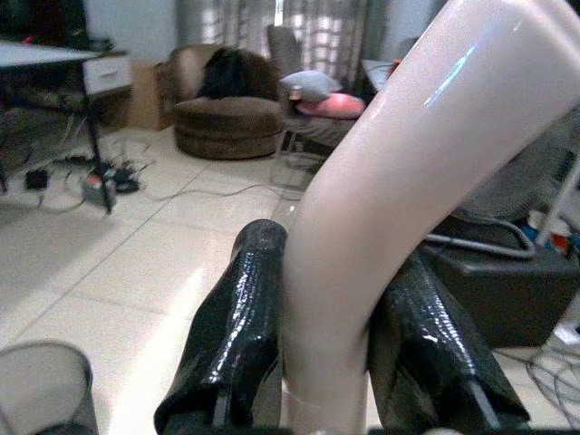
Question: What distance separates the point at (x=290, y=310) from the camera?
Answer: It's roughly 7.4 centimetres from the lens.

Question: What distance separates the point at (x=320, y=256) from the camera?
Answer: It's roughly 6.7 centimetres from the lens.

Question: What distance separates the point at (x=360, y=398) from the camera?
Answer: It's roughly 8.6 centimetres from the lens.

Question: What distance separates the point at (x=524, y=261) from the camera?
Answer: It's roughly 101.0 centimetres from the lens.

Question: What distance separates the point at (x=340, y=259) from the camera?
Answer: It's roughly 6.5 centimetres from the lens.

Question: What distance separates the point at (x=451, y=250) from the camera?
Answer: It's roughly 101.7 centimetres from the lens.

